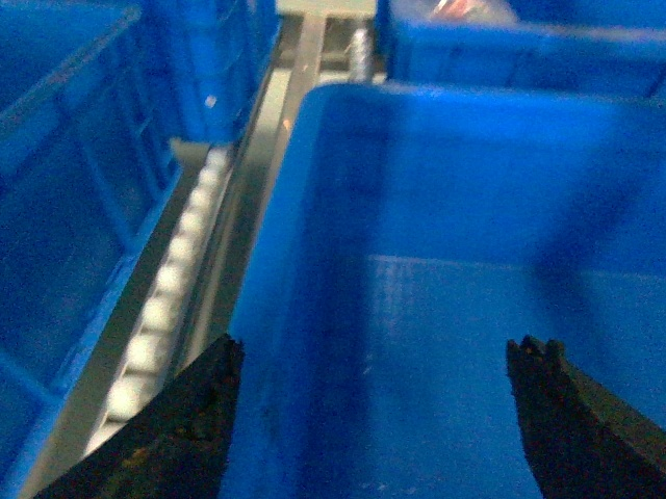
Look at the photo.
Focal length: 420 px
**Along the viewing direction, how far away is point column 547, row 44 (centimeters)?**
34.5

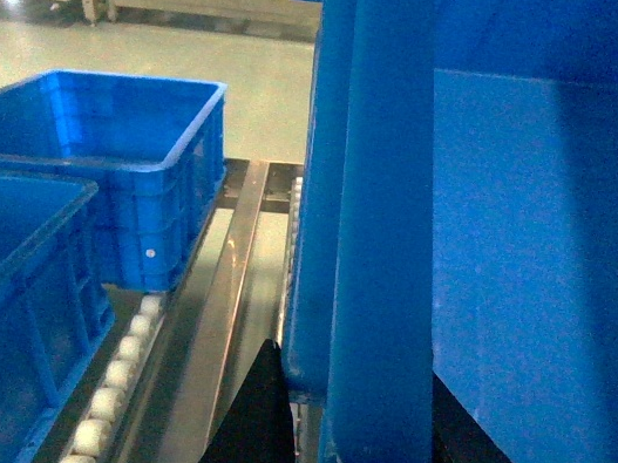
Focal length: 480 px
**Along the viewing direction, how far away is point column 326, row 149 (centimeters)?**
10.9

